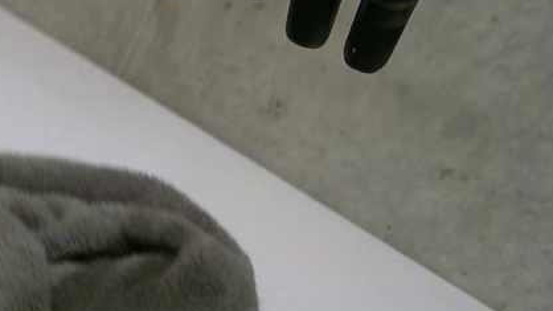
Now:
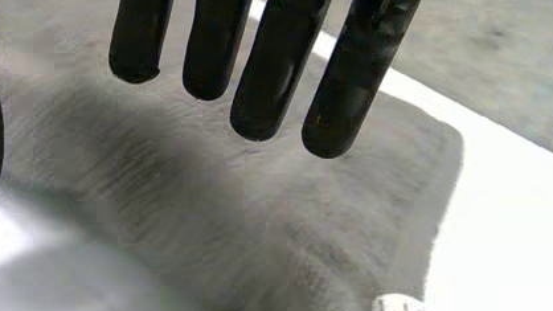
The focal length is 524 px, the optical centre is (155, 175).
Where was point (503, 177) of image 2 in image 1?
[267, 234]
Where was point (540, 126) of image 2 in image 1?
[314, 182]
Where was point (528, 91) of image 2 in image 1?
[304, 153]
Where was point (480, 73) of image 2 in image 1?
[269, 136]
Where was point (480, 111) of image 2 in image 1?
[271, 168]
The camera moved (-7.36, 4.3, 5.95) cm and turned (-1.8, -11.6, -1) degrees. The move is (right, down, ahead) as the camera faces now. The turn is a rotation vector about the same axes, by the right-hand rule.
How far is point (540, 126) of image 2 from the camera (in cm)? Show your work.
Same point in image 1: (314, 182)
Lens distortion: too large to triangulate
Depth by eye ~ 52.9 cm
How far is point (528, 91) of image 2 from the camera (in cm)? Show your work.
Same point in image 1: (304, 153)
Lens distortion: too large to triangulate
Depth by eye ~ 52.7 cm
